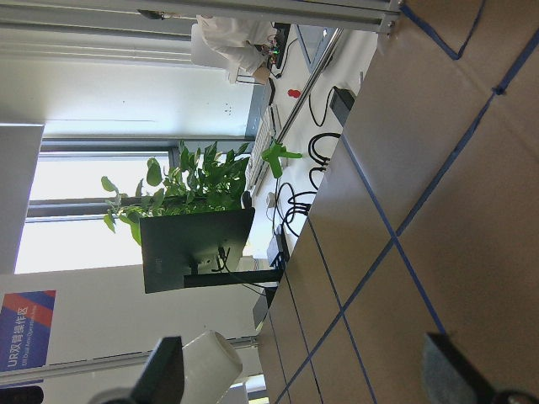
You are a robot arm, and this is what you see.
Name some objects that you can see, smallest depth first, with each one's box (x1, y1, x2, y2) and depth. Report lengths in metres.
1. black power adapter: [330, 87, 355, 126]; 0.815 m
2. black cable: [308, 132, 340, 190]; 0.878 m
3. black cable: [275, 183, 316, 237]; 1.023 m
4. green plastic object: [261, 141, 302, 178]; 1.073 m
5. red plastic object: [287, 89, 301, 98]; 1.109 m
6. black computer monitor: [140, 208, 254, 294]; 1.155 m
7. black power adapter: [267, 225, 290, 271]; 1.276 m
8. blue and red sign: [0, 290, 56, 371]; 2.404 m

